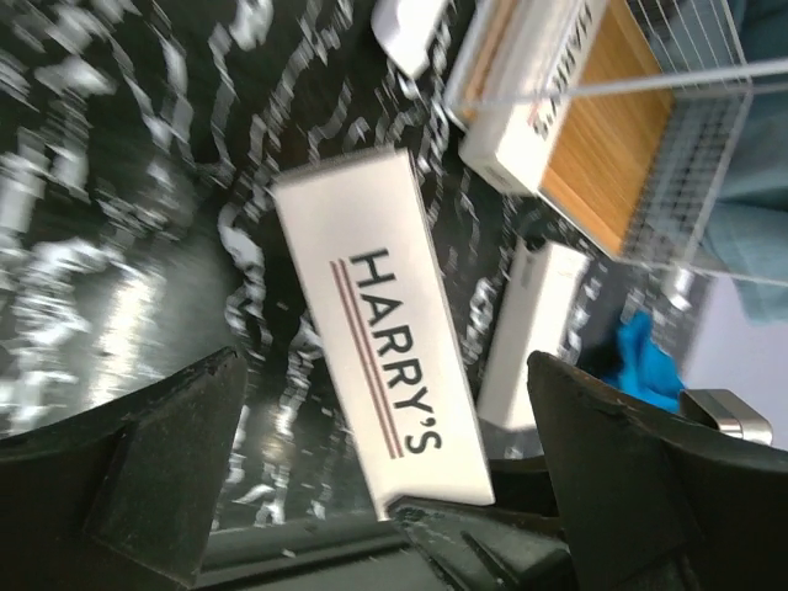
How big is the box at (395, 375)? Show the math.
Actual span ≈ 15.7 cm
Edges: (337, 160), (429, 497)
Span in pixels = √((429 - 337)² + (497 - 160)²) = 349 px
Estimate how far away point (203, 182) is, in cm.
24.4
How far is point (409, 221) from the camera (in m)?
0.192
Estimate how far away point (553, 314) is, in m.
0.419
